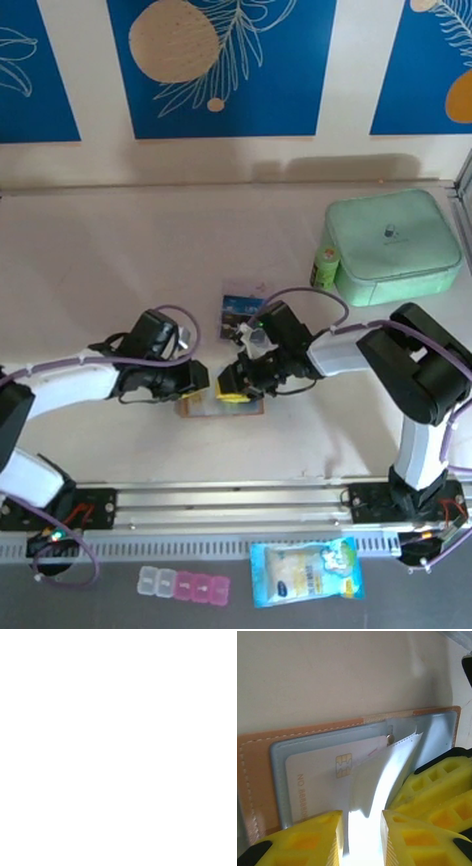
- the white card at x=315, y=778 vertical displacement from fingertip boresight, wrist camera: 2.2 cm up
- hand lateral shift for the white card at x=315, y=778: 2.1 cm to the left
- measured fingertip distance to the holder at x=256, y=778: 5.1 cm
